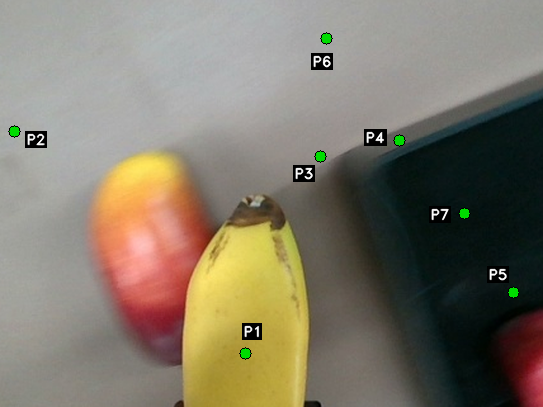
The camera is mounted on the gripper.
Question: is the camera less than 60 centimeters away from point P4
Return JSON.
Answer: {"estimate": true}

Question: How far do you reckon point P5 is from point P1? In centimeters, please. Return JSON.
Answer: {"estimate_cm": 27.5}

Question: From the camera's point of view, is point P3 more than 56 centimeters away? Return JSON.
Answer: {"estimate": false}

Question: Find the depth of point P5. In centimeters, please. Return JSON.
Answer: {"estimate_cm": 34.2}

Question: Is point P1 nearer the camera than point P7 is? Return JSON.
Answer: {"estimate": true}

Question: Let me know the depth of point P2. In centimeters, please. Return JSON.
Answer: {"estimate_cm": 28.7}

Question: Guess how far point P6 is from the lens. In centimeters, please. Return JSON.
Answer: {"estimate_cm": 30.0}

